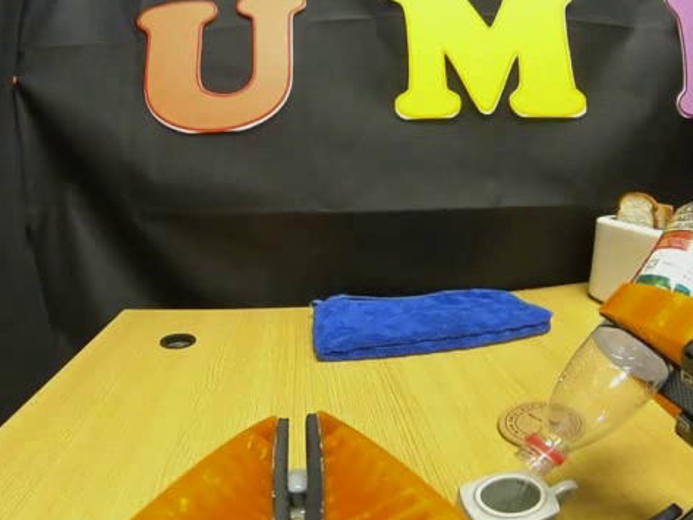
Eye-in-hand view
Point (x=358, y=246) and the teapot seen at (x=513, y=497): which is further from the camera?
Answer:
The more distant is point (x=358, y=246).
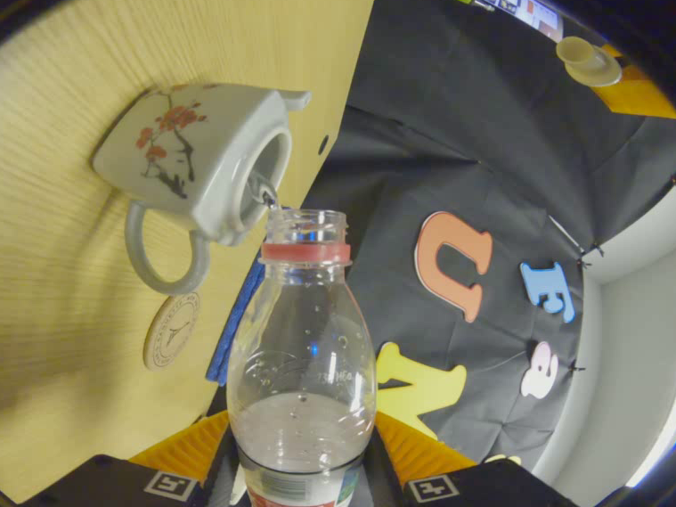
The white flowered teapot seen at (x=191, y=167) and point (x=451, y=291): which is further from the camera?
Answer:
The more distant is point (x=451, y=291).
